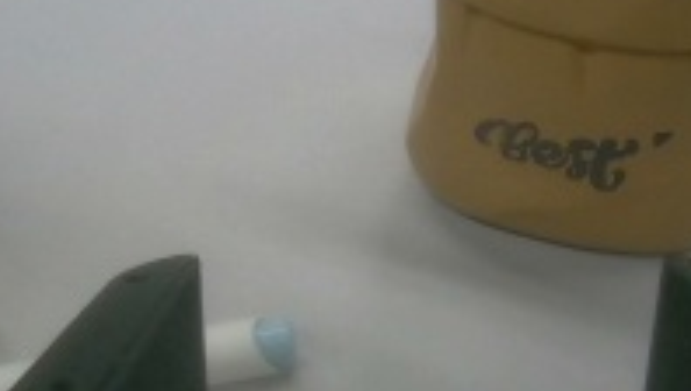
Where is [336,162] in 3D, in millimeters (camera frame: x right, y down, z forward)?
(-2, -9, 217)

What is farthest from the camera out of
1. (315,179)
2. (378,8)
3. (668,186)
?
(378,8)

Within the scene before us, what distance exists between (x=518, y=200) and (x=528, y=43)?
0.039m

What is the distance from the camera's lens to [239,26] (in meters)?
0.277

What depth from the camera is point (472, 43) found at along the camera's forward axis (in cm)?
15.6

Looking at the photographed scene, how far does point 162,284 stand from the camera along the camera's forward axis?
0.290ft

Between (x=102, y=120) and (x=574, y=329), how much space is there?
6.20 inches

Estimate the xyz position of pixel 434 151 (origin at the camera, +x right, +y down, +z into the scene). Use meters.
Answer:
(0.021, -0.010, 0.180)

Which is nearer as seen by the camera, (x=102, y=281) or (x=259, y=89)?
(x=102, y=281)

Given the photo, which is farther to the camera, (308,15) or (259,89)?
(308,15)

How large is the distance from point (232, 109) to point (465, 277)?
0.098 metres

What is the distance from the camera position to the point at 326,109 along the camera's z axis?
0.773ft

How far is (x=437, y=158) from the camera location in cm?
18.0

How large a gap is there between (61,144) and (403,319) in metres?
0.126

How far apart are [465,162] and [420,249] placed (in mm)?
27

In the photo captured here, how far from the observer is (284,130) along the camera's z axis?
230 mm

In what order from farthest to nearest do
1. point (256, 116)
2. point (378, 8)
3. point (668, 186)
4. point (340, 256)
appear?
point (378, 8) > point (256, 116) > point (340, 256) > point (668, 186)

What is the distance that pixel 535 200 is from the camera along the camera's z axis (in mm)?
169

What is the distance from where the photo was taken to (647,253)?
0.175 m

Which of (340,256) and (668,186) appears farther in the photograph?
(340,256)

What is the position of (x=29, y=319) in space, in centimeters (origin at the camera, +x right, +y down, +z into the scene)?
(-7.7, 3.1, 18.6)

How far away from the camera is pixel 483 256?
18.6 centimetres

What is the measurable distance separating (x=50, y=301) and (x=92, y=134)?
0.067 metres
